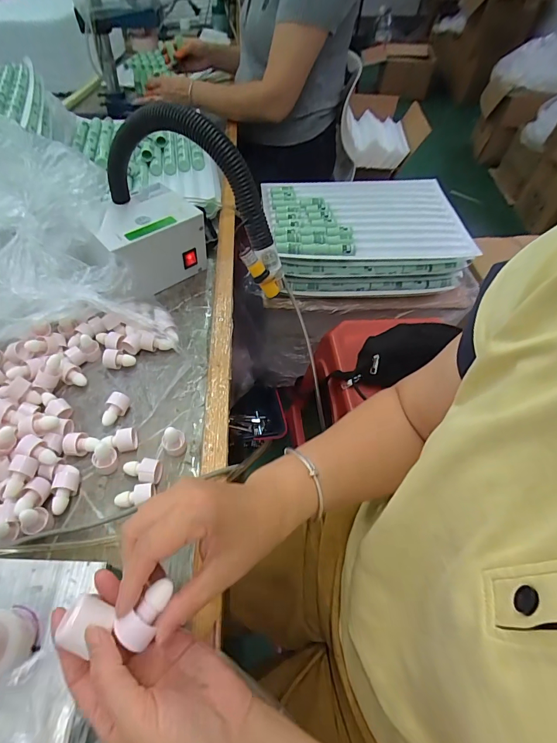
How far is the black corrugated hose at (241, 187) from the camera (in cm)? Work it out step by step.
Endpoints: (107, 159), (281, 267)
Real span ~ 25.9 cm
Apparent span = sqrt((281 - 107)**2 + (267 - 159)**2) = 205 px
Focal length ~ 370 px
Depth = focal length * real span / apparent span = 370 * 25.9 / 205 = 46.7 cm
